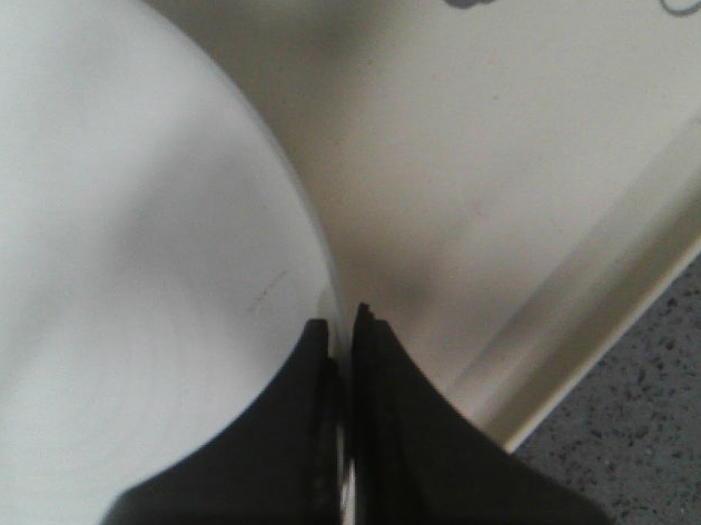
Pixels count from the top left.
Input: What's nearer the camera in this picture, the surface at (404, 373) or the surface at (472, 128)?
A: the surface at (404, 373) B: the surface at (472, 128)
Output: A: the surface at (404, 373)
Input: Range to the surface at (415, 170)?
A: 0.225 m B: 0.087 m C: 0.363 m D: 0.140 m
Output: D: 0.140 m
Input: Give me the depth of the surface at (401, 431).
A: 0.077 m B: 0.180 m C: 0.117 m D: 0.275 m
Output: A: 0.077 m
